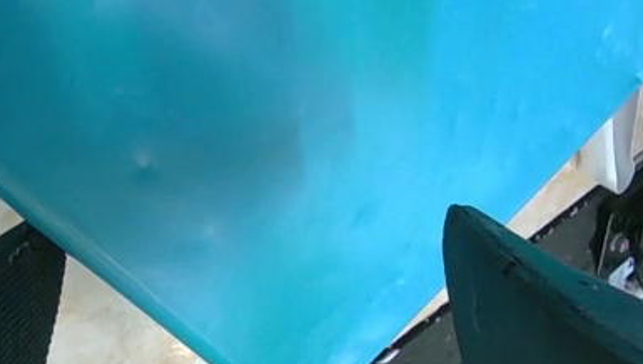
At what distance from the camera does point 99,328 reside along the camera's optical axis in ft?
0.76

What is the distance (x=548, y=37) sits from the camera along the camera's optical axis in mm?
204

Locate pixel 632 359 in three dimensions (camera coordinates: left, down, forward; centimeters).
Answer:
(-3.2, 1.8, 8.0)

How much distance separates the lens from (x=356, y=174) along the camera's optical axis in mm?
177

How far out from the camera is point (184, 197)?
14.0 cm

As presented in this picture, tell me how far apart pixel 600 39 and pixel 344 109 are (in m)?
0.10

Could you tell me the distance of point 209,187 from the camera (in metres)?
0.14

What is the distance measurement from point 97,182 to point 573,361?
0.08m

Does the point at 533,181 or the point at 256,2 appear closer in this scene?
the point at 256,2

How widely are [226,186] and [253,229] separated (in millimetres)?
17

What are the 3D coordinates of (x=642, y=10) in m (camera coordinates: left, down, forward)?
(-0.098, -0.053, 0.227)

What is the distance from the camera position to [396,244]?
0.670ft

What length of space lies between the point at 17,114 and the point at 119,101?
1.7 centimetres

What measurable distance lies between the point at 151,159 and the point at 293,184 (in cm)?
4.2

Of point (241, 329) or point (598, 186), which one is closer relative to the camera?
point (241, 329)

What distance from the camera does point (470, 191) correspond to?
0.22m

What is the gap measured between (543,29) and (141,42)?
0.13m

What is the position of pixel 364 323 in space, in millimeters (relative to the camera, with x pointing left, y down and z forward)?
(-12, 40, 214)

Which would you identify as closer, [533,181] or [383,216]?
[383,216]

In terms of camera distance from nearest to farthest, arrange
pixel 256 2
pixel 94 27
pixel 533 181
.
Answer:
pixel 94 27 → pixel 256 2 → pixel 533 181

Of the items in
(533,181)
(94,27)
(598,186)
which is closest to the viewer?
(94,27)

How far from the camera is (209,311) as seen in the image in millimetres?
163

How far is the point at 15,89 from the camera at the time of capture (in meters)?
0.11
